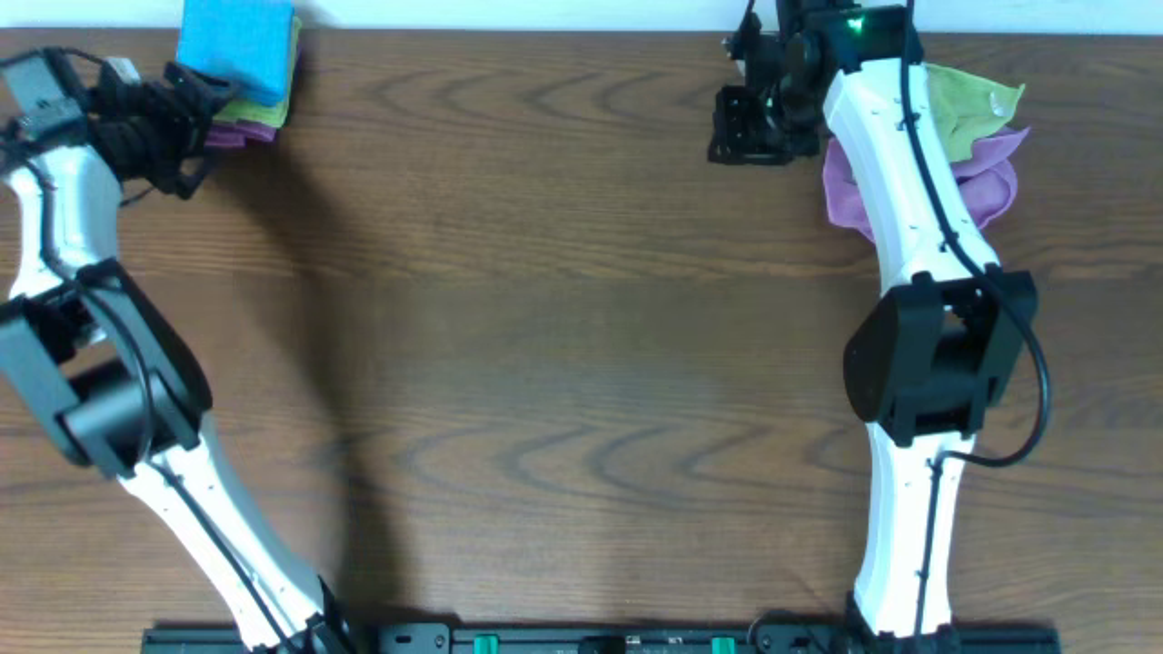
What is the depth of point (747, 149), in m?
0.772
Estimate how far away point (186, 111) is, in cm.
80.6
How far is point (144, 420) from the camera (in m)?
0.563
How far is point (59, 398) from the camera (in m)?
0.540
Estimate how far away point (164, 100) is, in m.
0.806
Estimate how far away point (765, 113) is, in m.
0.745
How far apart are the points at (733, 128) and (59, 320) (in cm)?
56.5
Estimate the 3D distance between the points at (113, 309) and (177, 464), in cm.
12.1
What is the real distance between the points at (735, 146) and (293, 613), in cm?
55.4
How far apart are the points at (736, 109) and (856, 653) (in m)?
0.490
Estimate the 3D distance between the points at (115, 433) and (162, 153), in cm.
35.8
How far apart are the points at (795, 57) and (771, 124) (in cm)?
11.3
